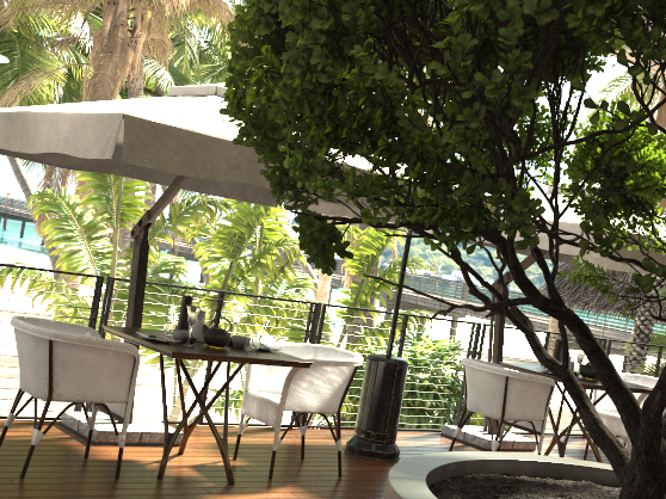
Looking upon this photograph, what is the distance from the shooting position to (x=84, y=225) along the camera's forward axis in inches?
539

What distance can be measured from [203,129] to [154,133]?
27 centimetres

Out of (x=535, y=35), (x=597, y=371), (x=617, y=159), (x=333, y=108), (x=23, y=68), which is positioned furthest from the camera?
(x=23, y=68)

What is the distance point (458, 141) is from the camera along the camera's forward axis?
1859mm

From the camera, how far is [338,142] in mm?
2076

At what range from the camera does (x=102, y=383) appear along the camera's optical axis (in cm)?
577

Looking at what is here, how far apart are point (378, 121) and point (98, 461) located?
15.5ft

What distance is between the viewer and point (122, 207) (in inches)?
532

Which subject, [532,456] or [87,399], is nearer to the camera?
[532,456]

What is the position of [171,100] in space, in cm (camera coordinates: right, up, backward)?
(-87, 80, -585)

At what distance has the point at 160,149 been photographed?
16.0ft

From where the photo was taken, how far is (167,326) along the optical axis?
20.7 feet

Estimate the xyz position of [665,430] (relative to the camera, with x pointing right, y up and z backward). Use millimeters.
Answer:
(928, -506, -2883)

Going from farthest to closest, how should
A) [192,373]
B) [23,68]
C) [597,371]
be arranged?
[23,68], [192,373], [597,371]

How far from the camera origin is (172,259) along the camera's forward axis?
566 inches

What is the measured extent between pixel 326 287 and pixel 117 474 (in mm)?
26155

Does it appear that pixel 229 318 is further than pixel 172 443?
Yes

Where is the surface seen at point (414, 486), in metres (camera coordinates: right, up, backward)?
(0.22, -0.64, -2.84)

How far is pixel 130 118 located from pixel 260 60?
2534mm

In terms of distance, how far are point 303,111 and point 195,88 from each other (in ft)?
13.9

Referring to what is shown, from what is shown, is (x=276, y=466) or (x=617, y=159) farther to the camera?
(x=276, y=466)

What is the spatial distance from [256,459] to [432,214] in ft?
17.0

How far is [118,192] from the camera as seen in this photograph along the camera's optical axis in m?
13.4
